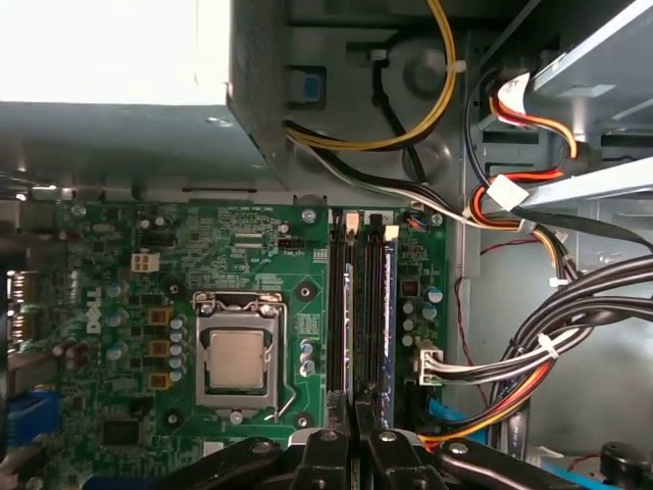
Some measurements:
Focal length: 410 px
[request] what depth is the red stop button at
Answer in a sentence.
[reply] I can't answer that: there isn't a red stop button in the photo.
